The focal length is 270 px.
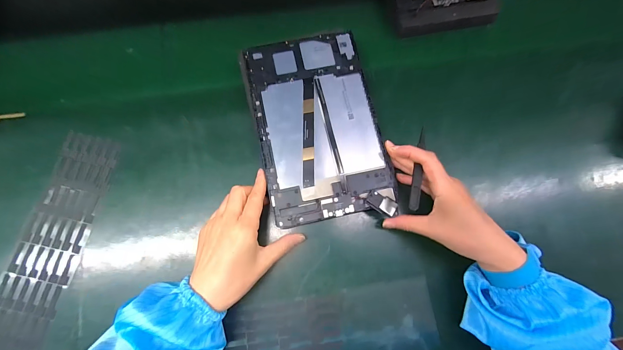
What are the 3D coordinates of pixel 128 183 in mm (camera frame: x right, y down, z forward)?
(-235, 11, 343)

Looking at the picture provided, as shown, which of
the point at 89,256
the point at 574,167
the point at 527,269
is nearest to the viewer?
the point at 527,269

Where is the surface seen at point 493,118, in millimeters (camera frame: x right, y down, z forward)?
(257, -80, 378)

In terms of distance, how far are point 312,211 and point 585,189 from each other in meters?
0.362

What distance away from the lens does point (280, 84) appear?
0.352 meters

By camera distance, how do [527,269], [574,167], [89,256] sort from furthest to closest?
[574,167], [89,256], [527,269]

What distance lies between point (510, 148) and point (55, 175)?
0.597 meters

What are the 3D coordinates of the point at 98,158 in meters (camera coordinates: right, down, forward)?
(-0.275, -0.021, 0.345)

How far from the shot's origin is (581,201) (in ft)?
1.147

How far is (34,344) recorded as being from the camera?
302 mm

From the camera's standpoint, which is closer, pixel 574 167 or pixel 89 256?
pixel 89 256

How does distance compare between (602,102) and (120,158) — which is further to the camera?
(602,102)

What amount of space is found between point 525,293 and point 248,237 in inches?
11.09

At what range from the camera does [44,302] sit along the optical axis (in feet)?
1.012

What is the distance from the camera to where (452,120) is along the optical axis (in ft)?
1.256

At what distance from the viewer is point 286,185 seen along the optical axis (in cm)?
32.4

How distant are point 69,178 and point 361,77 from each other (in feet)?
1.296

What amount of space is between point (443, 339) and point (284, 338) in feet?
0.607

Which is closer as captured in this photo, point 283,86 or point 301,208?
point 301,208

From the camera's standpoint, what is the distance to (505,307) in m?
0.269

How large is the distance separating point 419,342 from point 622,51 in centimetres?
61.1

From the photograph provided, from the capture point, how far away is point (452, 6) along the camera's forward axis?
0.396m

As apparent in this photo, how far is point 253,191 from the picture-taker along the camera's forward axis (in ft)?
1.025
